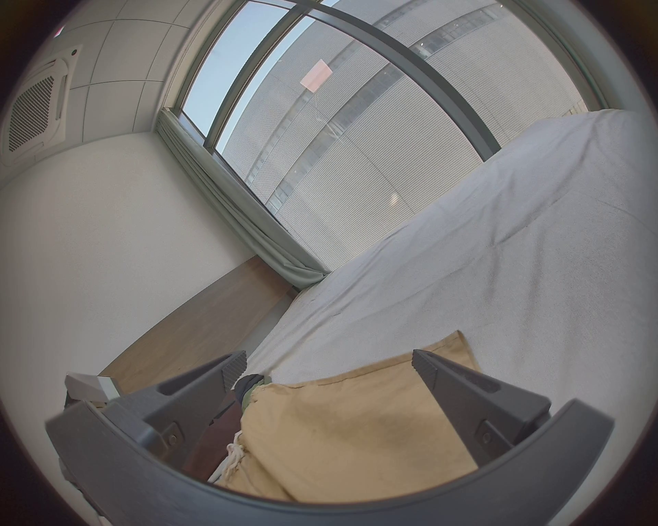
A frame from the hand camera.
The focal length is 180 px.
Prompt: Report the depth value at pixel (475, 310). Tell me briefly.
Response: Pixel (475, 310) sits 20.1 cm from the camera.

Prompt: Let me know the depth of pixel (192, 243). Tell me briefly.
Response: The distance from the camera to pixel (192, 243) is 107.1 cm.

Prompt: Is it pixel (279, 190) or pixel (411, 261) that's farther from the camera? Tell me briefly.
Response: Ranking pixel (279, 190) and pixel (411, 261) by depth, the farther comes out as pixel (279, 190).

